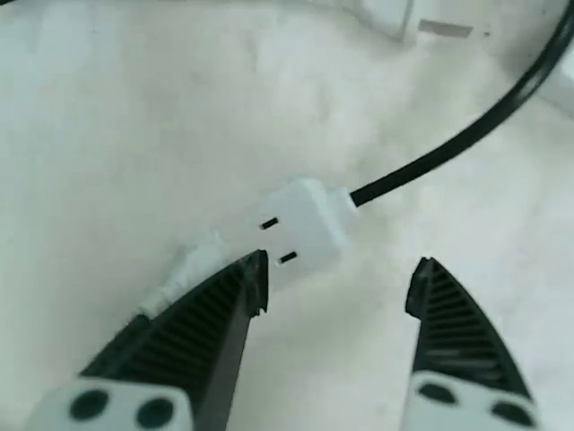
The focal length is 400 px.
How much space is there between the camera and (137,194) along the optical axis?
0.157m

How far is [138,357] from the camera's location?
85mm

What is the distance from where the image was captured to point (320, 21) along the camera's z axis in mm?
139

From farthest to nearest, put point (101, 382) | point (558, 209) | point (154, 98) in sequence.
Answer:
point (154, 98) → point (558, 209) → point (101, 382)

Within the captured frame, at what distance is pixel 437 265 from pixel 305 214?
48mm

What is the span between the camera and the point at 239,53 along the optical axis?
14.6cm

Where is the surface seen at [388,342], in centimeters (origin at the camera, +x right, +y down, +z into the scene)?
(3.3, 4.5, 14.4)

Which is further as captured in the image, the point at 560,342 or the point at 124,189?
the point at 124,189

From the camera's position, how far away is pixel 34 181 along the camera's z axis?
16.6cm

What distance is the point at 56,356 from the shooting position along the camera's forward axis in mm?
171

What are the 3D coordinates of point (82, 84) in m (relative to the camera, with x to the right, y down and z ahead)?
(-0.083, -0.051, 0.158)

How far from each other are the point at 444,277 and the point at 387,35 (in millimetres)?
81

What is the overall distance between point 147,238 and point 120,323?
0.122ft

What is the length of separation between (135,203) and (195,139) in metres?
0.035

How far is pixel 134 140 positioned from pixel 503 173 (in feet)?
0.436

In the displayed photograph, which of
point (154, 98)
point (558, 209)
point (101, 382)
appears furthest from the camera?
point (154, 98)

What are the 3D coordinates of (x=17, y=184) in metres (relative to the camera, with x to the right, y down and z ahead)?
(-0.115, -0.013, 0.167)

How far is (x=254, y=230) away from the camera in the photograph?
149 millimetres

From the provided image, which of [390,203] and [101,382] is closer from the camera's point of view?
[101,382]

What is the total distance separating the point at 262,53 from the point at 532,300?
12.5 centimetres

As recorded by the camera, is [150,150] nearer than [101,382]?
No

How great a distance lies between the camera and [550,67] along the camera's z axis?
0.413 feet

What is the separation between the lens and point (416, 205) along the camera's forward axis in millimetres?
138
